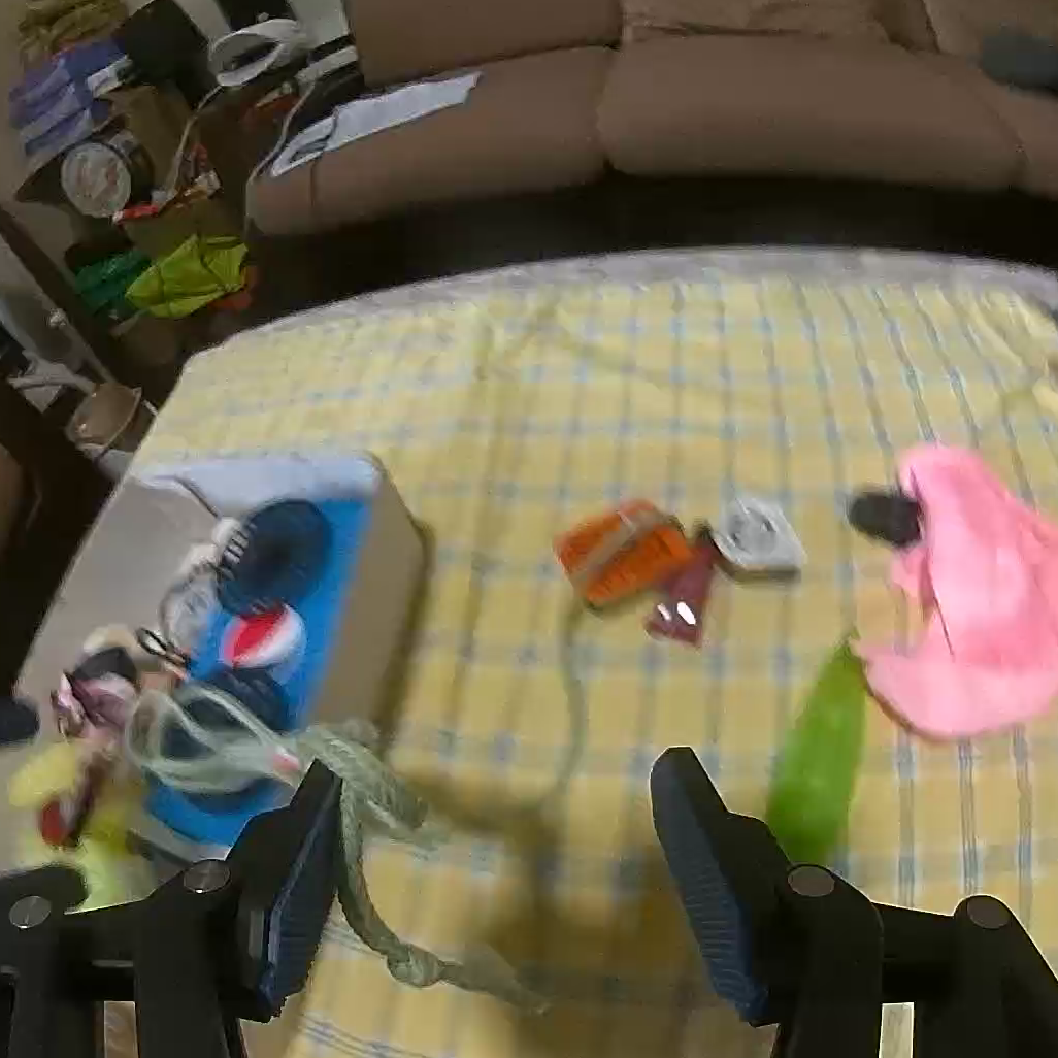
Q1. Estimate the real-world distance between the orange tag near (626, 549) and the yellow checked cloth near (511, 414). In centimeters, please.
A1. They're about 13.6 centimeters apart.

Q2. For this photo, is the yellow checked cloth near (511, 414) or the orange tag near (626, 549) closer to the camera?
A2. That's the orange tag.

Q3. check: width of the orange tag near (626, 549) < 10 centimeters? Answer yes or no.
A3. Yes

